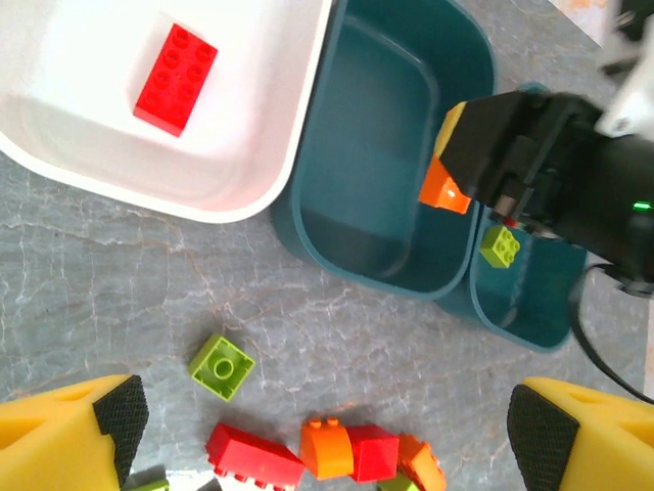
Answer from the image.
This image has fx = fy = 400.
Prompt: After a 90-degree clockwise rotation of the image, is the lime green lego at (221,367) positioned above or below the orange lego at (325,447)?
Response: Above.

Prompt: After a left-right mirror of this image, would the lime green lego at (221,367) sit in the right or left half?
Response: Right.

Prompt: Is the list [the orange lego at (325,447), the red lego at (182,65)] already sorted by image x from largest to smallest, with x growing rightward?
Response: Yes.

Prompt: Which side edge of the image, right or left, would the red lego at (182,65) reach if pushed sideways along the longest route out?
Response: Right.

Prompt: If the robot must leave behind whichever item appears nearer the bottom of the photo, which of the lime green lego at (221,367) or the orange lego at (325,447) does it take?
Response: The lime green lego.

